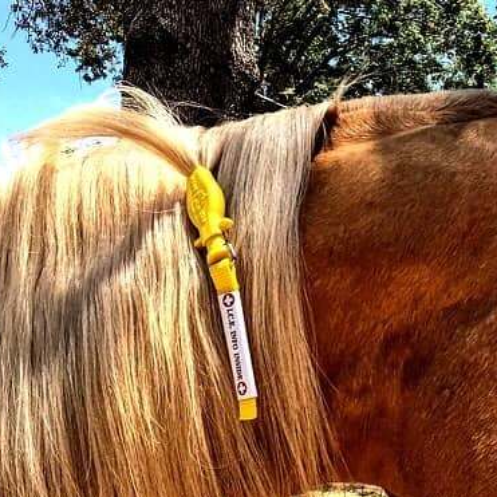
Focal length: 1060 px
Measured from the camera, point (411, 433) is 33 inches away.
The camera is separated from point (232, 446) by 32 inches.
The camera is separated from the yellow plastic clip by 31 inches.
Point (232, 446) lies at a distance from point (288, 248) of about 6 inches.
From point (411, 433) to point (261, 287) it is 6 inches.
